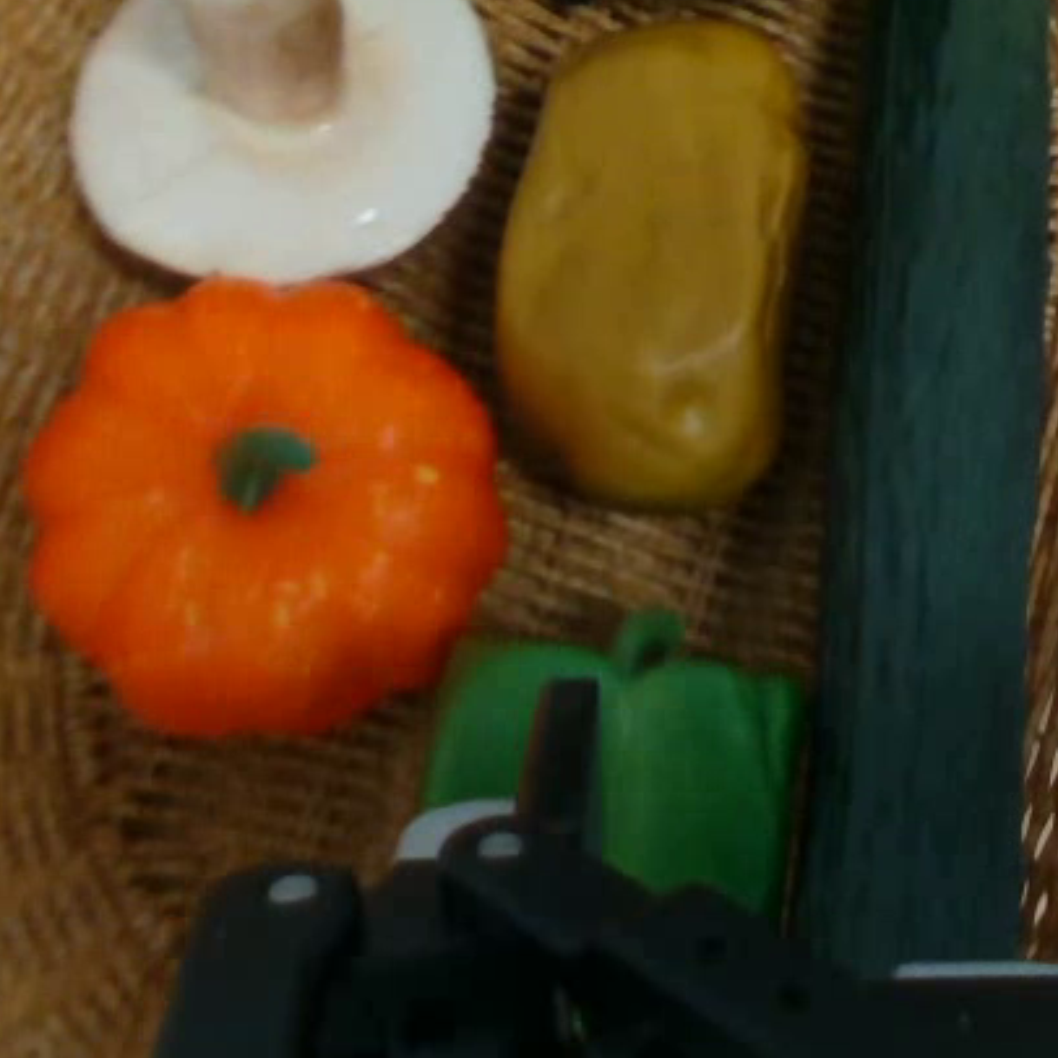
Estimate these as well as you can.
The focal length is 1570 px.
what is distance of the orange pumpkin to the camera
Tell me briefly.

It's about 10 inches away.

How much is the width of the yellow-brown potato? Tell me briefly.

Approximately 2 inches.

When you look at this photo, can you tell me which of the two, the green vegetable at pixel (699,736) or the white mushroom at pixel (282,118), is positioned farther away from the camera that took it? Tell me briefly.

The farther one is the white mushroom.

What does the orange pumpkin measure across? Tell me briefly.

I'd estimate 3 inches.

